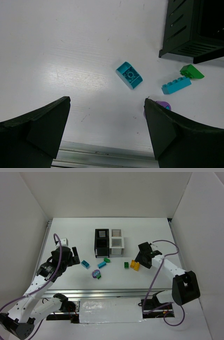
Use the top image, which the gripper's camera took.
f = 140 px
Quick one: is the teal brick located at (x=129, y=74) leftward of the tool tip? No.
Question for the scene: gripper goes 30 cm ahead in its facing direction — is the teal brick located at (x=129, y=74) still beyond it? No.
